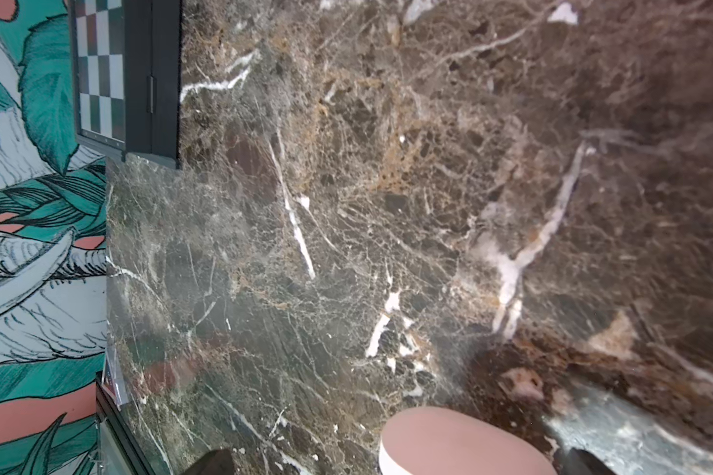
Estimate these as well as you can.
Is the white charging case at (472, 474) neither left of the centre nor in the exact middle of the photo?

Yes

To tow the white charging case at (472, 474) toward the nearer side edge of the picture, do you pull it left?

No

